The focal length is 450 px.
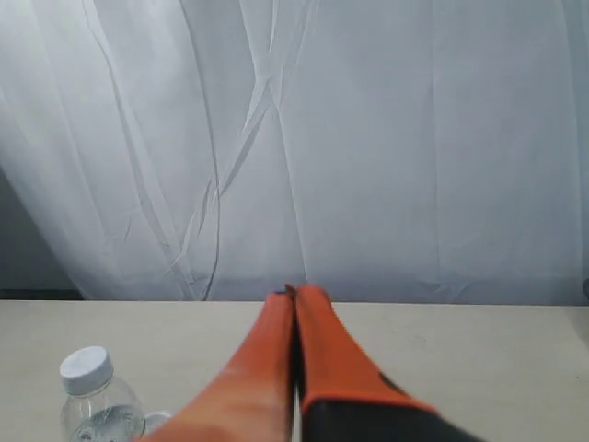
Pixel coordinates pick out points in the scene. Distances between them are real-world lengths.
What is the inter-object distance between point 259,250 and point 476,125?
438 millimetres

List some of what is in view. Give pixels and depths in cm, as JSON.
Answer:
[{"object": "bottle", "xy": [97, 395], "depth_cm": 38.7}]

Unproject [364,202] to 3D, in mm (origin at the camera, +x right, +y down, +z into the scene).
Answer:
(123, 1, 776)

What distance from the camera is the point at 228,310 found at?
2.736ft

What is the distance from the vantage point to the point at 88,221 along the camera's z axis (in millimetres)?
924

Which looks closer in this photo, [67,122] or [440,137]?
[440,137]

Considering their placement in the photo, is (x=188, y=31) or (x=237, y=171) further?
(x=237, y=171)

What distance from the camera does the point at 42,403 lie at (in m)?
0.680

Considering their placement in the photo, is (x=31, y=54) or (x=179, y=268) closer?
(x=31, y=54)

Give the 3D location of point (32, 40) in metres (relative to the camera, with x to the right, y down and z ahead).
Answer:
(-0.446, -0.277, 0.783)

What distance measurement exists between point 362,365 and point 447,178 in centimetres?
69.2

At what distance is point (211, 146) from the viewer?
79.7 cm

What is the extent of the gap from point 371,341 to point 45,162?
69.2cm

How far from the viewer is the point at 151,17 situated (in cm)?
72.2

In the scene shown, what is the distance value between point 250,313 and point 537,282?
19.38 inches

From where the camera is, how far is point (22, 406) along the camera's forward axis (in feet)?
2.230

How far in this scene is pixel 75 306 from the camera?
925 millimetres

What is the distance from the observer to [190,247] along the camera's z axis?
2.946ft
